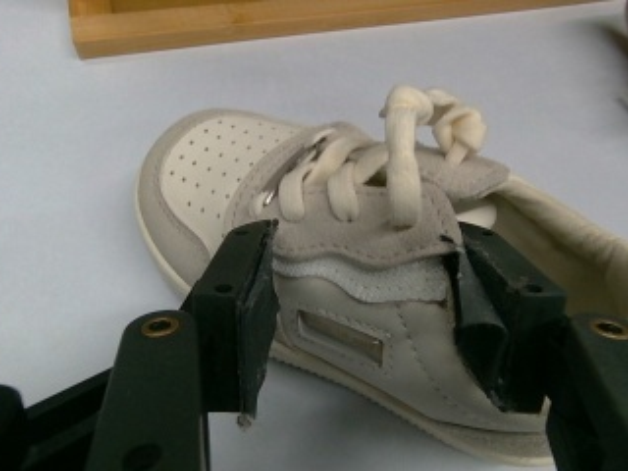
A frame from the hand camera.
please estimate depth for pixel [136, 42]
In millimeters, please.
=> 213 millimeters
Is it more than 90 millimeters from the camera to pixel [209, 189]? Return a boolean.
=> true
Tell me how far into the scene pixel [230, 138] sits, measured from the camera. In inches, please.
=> 5.7 inches
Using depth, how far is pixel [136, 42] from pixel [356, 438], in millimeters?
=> 206 millimeters
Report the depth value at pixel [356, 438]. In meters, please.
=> 0.133 meters
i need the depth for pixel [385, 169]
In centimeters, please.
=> 10.3 centimeters
